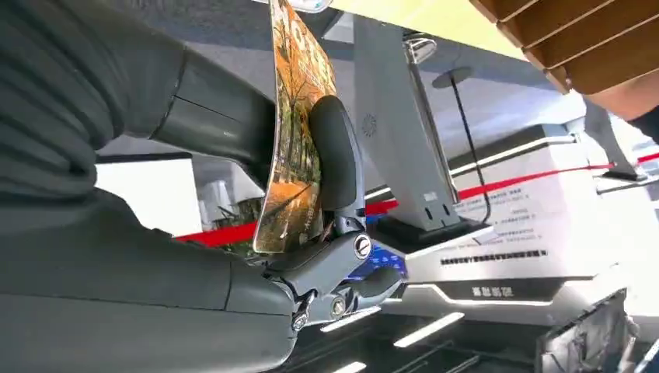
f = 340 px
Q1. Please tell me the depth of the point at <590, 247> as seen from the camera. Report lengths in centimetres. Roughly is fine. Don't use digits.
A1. four hundred seventy-seven centimetres

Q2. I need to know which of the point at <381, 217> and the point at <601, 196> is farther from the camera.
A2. the point at <601, 196>

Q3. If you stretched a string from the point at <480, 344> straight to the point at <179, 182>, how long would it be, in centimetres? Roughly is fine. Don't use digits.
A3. five hundred six centimetres

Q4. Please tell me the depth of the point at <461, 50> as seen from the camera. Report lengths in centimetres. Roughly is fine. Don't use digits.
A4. two hundred thirteen centimetres

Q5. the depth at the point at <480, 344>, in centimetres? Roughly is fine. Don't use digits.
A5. five hundred twenty-seven centimetres

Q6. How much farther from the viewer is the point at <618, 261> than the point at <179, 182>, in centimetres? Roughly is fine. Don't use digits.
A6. two hundred three centimetres

